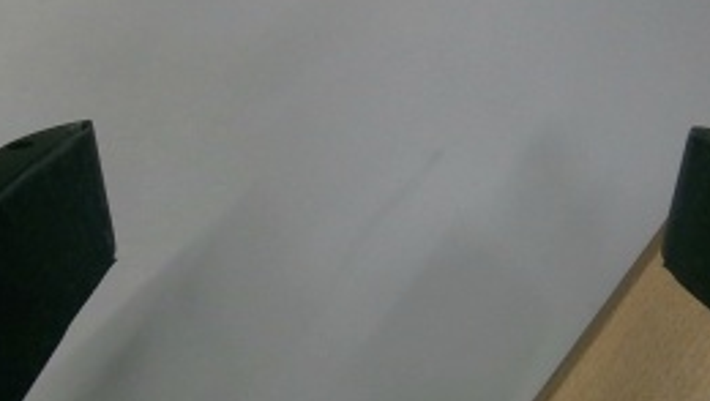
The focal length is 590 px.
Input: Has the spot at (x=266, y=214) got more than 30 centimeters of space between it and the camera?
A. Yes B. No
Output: B.
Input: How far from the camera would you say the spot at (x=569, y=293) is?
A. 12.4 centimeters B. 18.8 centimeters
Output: A.
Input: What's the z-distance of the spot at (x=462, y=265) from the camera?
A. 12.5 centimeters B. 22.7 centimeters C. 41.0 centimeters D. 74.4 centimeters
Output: A.
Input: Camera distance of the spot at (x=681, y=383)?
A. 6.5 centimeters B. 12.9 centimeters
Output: B.
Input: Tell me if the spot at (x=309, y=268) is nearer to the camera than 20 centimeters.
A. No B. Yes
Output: B.
